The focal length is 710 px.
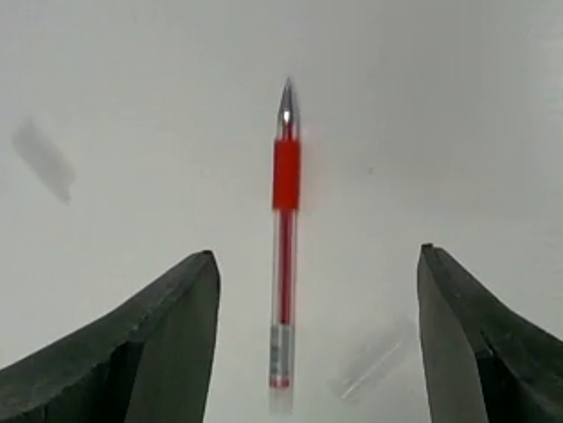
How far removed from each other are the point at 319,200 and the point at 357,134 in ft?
0.102

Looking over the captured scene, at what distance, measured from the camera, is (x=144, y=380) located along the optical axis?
9.7cm

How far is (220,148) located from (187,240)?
0.043m

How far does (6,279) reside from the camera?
1.191 ft

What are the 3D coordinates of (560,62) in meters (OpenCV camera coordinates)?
(0.101, -0.054, 0.248)

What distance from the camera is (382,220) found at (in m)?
0.277

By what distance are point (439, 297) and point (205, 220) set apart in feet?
0.683

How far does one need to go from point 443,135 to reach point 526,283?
6.3 cm

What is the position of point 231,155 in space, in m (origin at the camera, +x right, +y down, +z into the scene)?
(-0.021, -0.024, 0.308)

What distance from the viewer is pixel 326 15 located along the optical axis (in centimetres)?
29.0

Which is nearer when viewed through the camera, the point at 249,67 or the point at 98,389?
the point at 98,389

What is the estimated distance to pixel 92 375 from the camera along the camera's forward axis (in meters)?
0.086

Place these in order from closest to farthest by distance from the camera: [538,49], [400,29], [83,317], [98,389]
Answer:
1. [98,389]
2. [538,49]
3. [400,29]
4. [83,317]

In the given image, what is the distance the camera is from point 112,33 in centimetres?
33.8

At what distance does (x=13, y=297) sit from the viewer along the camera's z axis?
1.182 ft

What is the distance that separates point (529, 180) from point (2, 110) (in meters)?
0.261

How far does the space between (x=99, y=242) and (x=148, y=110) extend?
0.213 feet

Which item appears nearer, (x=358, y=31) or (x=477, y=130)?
(x=477, y=130)

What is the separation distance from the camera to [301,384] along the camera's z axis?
0.290 m

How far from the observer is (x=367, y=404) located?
0.911 feet

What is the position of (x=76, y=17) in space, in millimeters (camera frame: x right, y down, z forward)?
(-99, -95, 349)

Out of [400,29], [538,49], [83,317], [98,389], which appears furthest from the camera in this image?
[83,317]

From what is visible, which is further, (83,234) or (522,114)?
(83,234)
